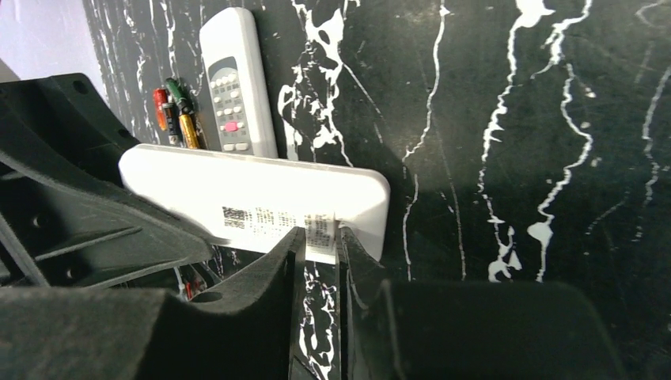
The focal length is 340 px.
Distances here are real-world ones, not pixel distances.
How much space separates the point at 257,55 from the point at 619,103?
0.18 metres

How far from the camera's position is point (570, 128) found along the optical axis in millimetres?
100

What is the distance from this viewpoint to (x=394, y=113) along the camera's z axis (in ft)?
0.48

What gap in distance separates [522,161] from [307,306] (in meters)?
0.18

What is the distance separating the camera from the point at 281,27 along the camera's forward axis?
0.620ft

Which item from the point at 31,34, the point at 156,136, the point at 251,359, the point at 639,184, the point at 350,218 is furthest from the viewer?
the point at 31,34

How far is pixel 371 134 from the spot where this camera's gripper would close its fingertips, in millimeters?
52

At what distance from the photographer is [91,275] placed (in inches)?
6.83

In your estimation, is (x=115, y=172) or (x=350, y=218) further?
(x=115, y=172)

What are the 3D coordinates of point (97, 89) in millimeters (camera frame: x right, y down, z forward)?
(-427, -187, 608)

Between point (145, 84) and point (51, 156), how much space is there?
298 millimetres

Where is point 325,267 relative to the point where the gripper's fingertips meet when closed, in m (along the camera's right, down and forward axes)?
(0.001, 0.029, 0.068)

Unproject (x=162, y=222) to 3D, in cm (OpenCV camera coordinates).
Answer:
(-8.1, 1.4, 16.0)

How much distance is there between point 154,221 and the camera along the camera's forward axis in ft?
0.52

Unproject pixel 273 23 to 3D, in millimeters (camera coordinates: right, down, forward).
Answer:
(-36, -96, 193)

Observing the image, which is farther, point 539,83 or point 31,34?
point 31,34

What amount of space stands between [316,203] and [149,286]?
1.239 ft

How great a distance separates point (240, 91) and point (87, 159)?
0.300 ft

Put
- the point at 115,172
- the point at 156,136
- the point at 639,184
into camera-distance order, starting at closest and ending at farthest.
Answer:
the point at 639,184, the point at 115,172, the point at 156,136

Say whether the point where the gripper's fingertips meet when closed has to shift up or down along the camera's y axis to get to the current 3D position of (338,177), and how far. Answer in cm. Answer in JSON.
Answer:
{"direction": "up", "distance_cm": 2.4}

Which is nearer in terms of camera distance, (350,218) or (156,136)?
(350,218)

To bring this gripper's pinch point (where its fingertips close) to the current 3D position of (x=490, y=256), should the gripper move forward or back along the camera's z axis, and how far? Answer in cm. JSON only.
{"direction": "back", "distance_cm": 2.0}

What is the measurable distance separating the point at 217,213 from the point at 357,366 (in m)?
0.12

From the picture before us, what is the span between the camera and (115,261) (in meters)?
0.17

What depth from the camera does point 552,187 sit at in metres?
0.11

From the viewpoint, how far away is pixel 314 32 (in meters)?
0.17

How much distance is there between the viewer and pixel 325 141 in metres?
0.18
